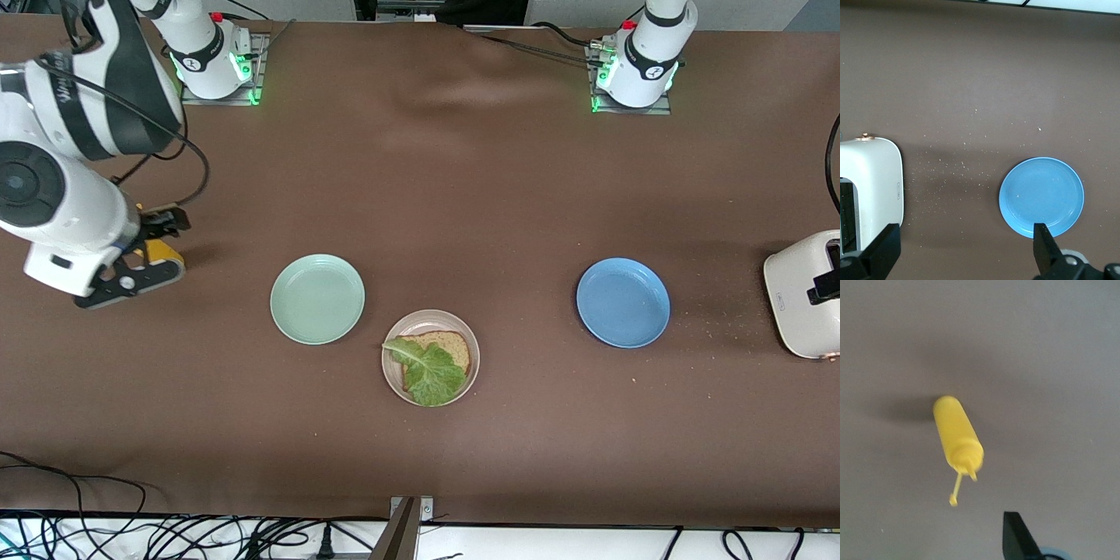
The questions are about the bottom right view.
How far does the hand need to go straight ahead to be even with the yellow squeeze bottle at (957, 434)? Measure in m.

0.230

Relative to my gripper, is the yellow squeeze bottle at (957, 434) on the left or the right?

right

